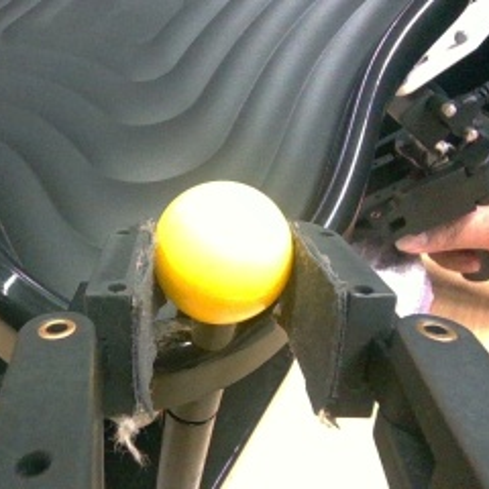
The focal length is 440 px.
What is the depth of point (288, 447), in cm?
20.5
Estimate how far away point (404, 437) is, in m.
0.064
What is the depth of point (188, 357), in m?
0.098
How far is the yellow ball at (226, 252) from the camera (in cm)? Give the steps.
Physical size ≈ 2.9 cm
Edges: (155, 252), (292, 252)
Size in pixels = 292 - 155 = 137 px
Depth = focal length * physical size / size in pixels = 440 * 2.9 / 137 = 9.3 cm
